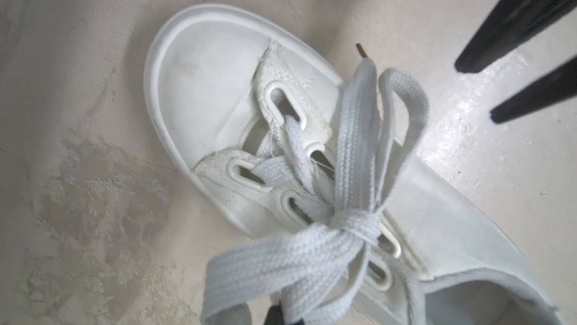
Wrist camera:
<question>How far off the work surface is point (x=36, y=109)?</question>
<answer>Approximately 0.0 in</answer>
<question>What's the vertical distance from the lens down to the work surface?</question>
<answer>Approximately 6.9 in</answer>
